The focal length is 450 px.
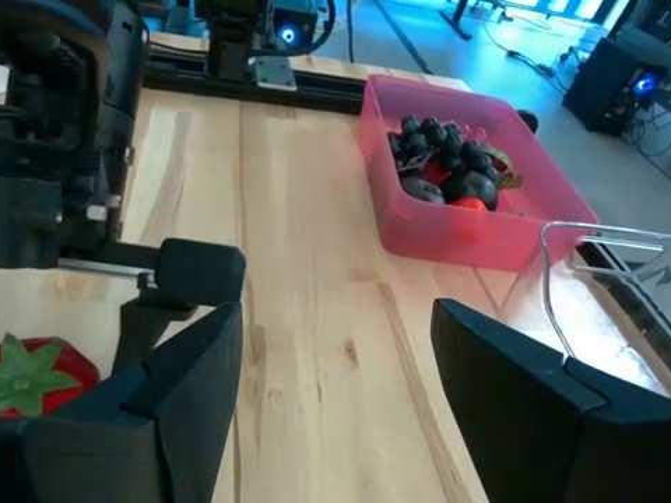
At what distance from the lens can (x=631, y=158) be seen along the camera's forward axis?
118.88 inches

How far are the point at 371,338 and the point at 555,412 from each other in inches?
11.00

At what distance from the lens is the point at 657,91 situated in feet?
10.36

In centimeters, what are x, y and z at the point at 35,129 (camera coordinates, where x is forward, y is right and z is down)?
(18.2, -12.6, -5.1)

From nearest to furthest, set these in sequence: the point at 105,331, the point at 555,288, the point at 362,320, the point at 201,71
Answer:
the point at 105,331 < the point at 362,320 < the point at 555,288 < the point at 201,71

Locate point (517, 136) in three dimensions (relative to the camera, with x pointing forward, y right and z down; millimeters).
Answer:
(551, 214, -136)

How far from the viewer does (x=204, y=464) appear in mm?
78

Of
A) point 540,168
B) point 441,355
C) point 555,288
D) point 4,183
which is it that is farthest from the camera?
point 540,168

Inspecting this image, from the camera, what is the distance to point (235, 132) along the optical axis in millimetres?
509

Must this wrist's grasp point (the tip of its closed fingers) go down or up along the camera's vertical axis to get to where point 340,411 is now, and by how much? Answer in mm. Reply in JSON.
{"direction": "down", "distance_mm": 84}

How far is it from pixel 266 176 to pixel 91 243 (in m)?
0.28

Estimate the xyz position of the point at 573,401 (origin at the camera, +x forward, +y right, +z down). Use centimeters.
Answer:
(6.3, 3.2, 2.0)

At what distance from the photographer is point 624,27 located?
3.39m

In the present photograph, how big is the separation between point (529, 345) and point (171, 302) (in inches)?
6.38

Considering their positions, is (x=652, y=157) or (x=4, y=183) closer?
(x=4, y=183)

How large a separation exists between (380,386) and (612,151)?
3.32 metres

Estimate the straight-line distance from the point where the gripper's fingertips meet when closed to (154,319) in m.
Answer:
0.12

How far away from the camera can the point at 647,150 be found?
3158mm

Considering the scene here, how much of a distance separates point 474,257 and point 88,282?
0.32 meters

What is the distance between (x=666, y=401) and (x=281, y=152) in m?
0.47

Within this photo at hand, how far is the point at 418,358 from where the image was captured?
340 mm

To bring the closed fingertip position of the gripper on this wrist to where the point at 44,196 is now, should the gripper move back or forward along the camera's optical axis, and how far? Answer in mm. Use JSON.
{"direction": "forward", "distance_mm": 33}

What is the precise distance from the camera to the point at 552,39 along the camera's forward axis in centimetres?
445.8

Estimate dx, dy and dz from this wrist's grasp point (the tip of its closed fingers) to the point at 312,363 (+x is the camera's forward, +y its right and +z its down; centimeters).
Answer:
(20.4, -1.9, 5.9)

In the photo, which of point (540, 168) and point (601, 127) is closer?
point (540, 168)

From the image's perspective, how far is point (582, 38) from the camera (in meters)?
4.16
